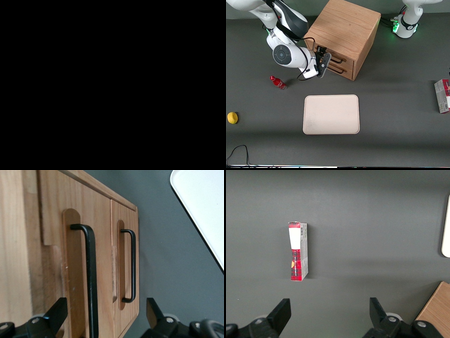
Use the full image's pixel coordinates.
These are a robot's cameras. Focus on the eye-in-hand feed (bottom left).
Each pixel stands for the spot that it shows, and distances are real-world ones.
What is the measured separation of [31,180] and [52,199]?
26mm

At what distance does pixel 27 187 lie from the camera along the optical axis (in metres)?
0.130

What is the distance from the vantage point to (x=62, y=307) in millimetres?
129

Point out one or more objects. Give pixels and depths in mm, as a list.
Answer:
- long black bar handle (91, 274): 164 mm

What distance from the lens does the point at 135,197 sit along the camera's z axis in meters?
0.412

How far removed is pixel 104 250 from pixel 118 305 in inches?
5.43

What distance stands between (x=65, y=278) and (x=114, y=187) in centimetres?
37.6

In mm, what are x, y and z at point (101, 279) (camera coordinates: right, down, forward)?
(-22, 47, 246)

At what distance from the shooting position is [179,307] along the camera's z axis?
38.0 cm

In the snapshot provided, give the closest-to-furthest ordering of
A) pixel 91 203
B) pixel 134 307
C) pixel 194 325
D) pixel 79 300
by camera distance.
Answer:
1. pixel 194 325
2. pixel 79 300
3. pixel 91 203
4. pixel 134 307

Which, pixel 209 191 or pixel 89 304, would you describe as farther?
pixel 209 191

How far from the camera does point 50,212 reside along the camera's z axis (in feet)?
0.496

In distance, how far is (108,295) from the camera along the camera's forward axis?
269mm

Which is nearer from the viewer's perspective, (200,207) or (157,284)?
(200,207)

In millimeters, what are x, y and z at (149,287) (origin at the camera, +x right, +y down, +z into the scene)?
(111, 104, 418)

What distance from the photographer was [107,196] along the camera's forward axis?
10.37 inches

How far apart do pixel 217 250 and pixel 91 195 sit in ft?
1.043

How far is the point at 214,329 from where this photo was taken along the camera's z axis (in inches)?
3.33
